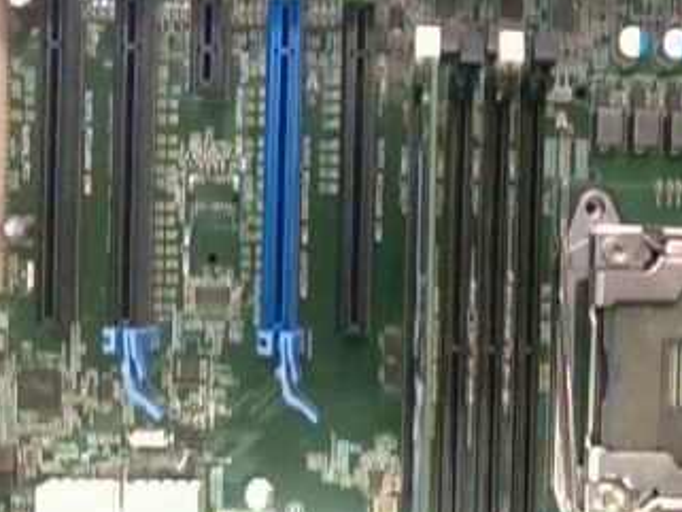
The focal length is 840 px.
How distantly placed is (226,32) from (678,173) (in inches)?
5.28

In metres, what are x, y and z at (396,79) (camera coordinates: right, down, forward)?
(0.016, -0.049, 0.240)

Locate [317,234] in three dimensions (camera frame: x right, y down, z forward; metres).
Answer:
(-0.006, -0.006, 0.238)

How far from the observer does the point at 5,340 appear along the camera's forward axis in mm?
240

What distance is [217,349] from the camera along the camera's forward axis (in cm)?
23.8

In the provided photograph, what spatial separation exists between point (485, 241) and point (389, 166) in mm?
34

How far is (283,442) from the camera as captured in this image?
0.772 feet

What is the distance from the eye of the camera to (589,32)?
9.41 inches

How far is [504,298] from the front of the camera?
0.234 metres

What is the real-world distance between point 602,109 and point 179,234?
0.124m

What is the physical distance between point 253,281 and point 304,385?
0.033m

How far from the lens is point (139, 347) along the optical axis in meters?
0.229

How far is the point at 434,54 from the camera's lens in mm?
221

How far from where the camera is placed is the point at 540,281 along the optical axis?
0.770 feet

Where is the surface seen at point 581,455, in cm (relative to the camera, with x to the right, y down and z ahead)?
(6.8, 5.7, 23.0)

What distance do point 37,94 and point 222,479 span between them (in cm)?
12.0

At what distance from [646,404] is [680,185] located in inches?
2.50

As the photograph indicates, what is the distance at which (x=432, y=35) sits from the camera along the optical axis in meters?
0.222
